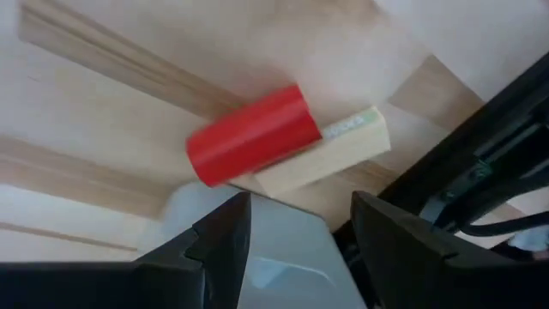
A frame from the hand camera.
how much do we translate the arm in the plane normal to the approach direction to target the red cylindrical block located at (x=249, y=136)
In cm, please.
left 2.5 centimetres and up 2.0 centimetres

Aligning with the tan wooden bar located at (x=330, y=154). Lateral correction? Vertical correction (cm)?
right 1.8 centimetres and up 0.1 centimetres

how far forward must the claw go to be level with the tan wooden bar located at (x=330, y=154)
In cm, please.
roughly 5.3 centimetres

